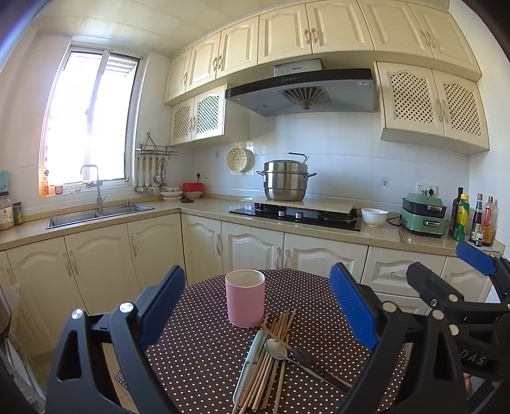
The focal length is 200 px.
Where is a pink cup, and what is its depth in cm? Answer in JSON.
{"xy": [244, 298], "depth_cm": 35.0}
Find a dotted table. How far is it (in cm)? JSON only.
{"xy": [198, 360], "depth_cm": 26.4}
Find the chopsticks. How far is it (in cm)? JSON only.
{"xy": [264, 375], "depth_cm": 23.2}
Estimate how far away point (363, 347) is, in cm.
27.5
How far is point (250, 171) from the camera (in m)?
1.666
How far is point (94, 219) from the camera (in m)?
0.852
